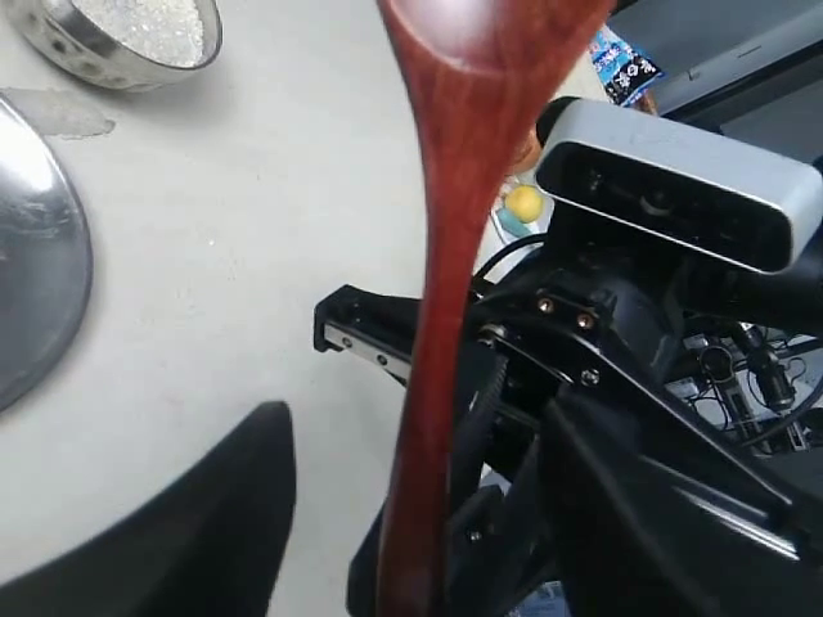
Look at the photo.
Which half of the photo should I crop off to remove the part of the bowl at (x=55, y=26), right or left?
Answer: left
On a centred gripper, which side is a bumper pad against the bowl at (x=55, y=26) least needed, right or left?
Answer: right
